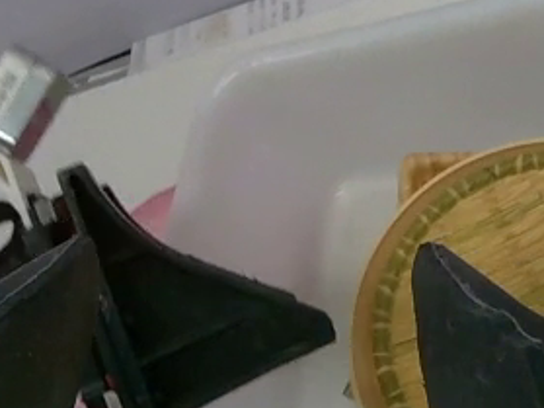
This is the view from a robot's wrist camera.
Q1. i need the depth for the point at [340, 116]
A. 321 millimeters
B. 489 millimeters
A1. B

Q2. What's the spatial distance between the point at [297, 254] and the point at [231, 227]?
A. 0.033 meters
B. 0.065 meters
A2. B

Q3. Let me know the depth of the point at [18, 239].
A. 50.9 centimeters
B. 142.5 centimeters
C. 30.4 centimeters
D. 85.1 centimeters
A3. C

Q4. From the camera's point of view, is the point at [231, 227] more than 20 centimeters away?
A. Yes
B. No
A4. A

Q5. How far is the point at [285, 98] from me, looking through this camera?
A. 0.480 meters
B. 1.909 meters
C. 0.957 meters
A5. A

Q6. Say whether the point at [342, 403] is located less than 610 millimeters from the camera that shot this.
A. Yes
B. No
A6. A

